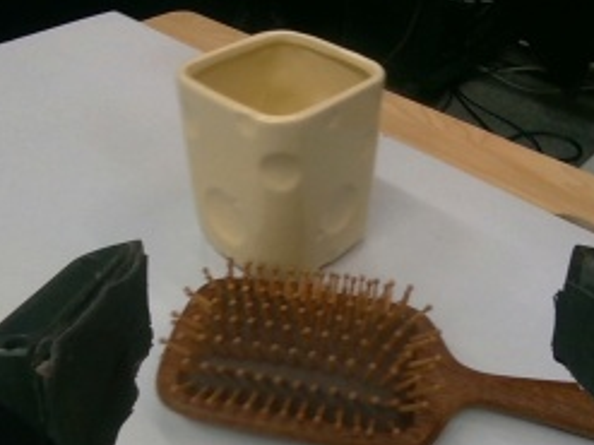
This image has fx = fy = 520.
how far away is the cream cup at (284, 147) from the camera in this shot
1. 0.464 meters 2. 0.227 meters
2
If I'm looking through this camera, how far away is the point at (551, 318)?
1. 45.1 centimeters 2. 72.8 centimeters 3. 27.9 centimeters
3
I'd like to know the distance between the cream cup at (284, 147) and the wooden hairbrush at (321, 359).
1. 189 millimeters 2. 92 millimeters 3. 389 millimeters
2
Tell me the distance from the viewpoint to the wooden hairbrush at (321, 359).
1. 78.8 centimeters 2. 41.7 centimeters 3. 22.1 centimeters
3
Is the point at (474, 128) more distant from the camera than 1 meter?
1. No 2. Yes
1
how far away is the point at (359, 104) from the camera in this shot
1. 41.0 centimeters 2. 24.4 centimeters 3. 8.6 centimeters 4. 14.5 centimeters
2
